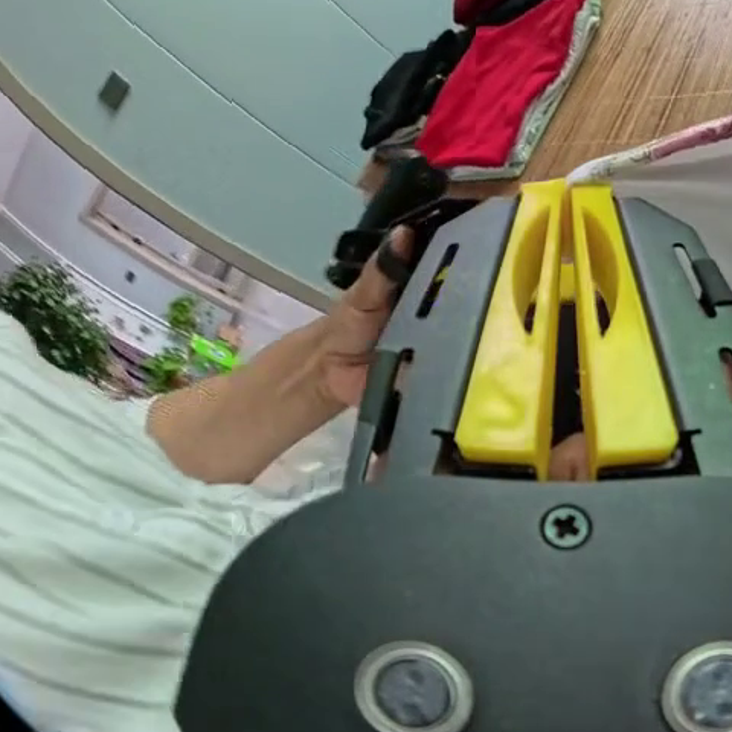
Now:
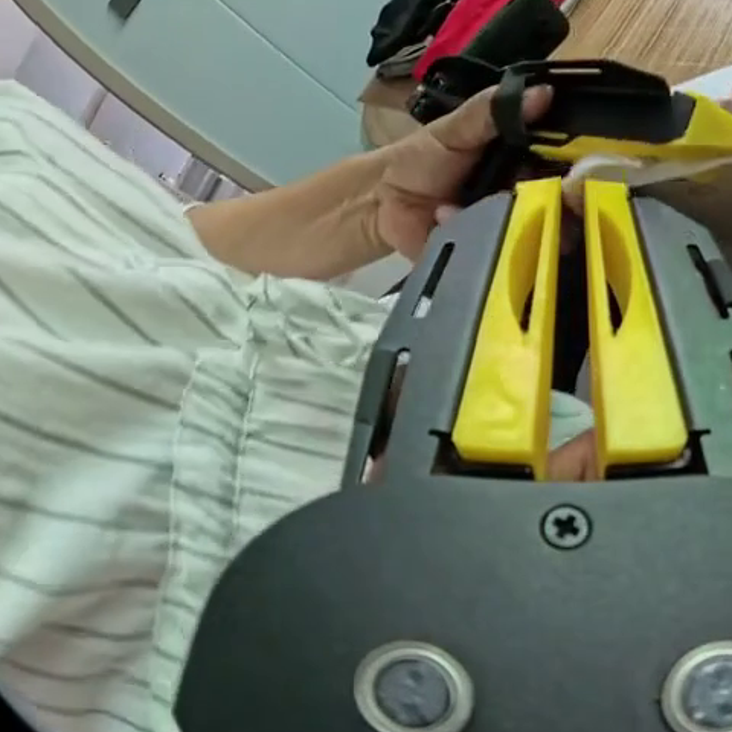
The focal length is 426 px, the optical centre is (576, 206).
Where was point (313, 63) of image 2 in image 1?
[312, 143]
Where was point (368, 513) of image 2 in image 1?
on the gripper
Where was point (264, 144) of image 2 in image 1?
[270, 230]
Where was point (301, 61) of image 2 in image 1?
[299, 143]
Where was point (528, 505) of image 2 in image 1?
on the gripper
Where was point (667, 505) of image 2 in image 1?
on the gripper
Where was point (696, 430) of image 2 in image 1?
on the gripper
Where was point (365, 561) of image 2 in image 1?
on the gripper
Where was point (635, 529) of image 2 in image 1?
on the gripper
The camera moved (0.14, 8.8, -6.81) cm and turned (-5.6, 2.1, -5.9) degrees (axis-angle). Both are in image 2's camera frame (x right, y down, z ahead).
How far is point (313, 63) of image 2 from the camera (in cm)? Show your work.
In image 1: (312, 143)
Lens distortion: too large to triangulate
Depth by eye ≈ 168.3 cm
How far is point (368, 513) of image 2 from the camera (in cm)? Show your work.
In image 1: it moves with the camera, so can't triangulate
Depth by eye ≈ 4.4 cm
